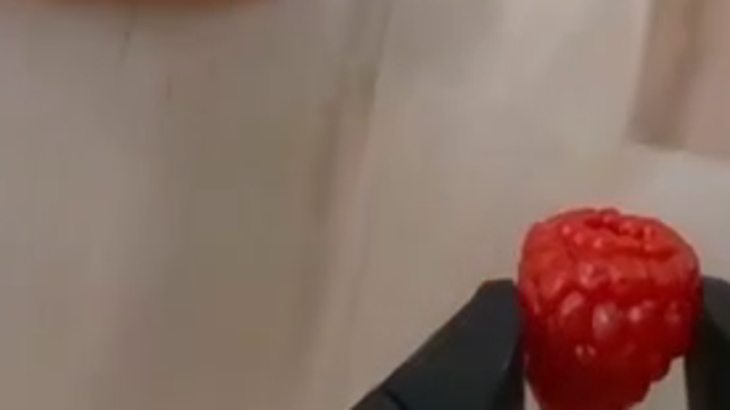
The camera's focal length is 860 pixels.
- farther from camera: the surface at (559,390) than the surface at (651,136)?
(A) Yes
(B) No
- B
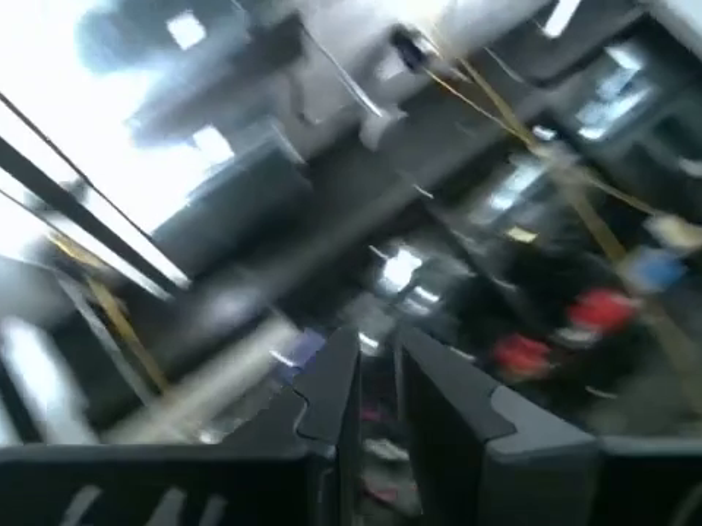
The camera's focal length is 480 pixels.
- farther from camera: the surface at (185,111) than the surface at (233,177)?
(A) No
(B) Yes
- A
